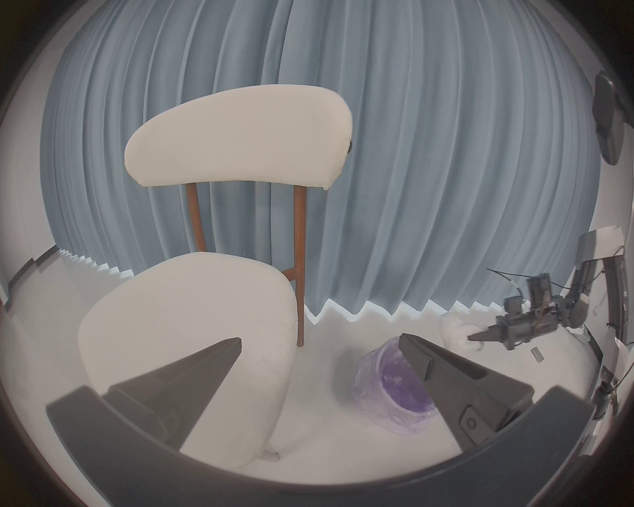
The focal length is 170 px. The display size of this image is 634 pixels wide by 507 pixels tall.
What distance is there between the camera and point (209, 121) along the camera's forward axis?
219mm

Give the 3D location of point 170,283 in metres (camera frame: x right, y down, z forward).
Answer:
(-0.283, 0.056, 0.265)

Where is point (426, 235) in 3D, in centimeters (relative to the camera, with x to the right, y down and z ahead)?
(41.1, -7.0, 57.2)

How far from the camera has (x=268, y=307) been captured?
0.254 m

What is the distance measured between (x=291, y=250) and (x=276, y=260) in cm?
6.8

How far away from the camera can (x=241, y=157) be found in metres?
0.268

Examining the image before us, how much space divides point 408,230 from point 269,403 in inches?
26.53

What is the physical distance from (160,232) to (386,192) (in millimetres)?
897

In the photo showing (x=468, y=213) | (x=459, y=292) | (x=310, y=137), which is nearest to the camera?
(x=310, y=137)

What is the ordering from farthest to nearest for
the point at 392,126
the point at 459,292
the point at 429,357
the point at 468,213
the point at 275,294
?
the point at 459,292 > the point at 468,213 > the point at 392,126 > the point at 275,294 > the point at 429,357

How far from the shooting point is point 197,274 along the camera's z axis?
0.299 m

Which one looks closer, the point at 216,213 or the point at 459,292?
the point at 216,213

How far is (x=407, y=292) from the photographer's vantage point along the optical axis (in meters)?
0.808

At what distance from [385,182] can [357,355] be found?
659mm

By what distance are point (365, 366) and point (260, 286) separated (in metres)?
0.339

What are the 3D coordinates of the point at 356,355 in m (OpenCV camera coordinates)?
(0.161, 0.415, 0.626)

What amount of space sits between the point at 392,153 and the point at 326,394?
0.807 meters

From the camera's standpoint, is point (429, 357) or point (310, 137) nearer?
point (429, 357)

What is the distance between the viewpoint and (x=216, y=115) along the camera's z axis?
21.2 centimetres

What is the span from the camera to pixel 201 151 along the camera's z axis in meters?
0.257

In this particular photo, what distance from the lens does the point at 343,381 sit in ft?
1.713

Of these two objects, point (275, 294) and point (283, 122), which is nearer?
point (283, 122)

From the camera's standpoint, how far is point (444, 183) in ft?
1.559
